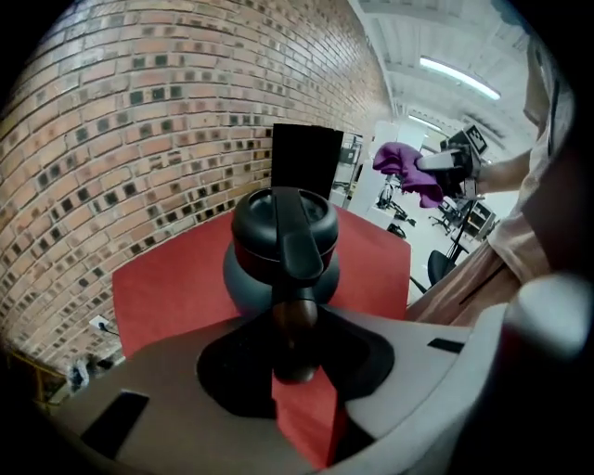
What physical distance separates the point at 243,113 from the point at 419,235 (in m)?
2.753

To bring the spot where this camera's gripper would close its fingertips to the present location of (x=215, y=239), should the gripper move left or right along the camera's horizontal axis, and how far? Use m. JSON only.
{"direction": "left", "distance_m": 0.223}

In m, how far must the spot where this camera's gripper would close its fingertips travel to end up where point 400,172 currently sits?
0.295

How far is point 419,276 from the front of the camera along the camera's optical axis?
4.040 feet

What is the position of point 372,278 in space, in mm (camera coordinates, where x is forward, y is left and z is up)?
(324, -209, -122)

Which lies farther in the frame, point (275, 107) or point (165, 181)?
point (275, 107)

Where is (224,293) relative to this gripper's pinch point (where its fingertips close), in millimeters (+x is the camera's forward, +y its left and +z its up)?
(148, 148, -74)

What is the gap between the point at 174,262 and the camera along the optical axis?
0.938ft

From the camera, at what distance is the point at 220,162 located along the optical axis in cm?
56.6

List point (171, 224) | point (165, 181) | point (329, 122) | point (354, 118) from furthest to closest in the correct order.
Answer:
1. point (354, 118)
2. point (329, 122)
3. point (171, 224)
4. point (165, 181)

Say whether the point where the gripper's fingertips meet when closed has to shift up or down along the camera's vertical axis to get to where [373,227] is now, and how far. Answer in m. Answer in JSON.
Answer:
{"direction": "up", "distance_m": 0.071}

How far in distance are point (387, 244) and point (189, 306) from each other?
1.950 feet

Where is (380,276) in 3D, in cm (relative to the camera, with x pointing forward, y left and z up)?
(33.0, -24.0, -12.1)

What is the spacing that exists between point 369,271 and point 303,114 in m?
1.027

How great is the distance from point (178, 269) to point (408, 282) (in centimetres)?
61.3

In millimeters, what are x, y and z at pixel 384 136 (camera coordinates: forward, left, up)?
(1129, -965, 995)

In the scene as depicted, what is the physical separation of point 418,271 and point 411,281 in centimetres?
15.8

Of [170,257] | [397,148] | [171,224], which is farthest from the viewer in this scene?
[171,224]

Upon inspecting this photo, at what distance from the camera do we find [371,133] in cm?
228.1

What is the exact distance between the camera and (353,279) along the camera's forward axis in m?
0.317

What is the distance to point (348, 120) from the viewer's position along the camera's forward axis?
1.304 metres

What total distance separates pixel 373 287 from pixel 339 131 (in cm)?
57.9

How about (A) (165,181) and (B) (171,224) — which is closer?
(A) (165,181)

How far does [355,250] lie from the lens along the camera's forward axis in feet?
1.301

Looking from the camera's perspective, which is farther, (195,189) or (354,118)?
(354,118)

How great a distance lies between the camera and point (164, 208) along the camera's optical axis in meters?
0.455

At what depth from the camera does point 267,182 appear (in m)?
0.877
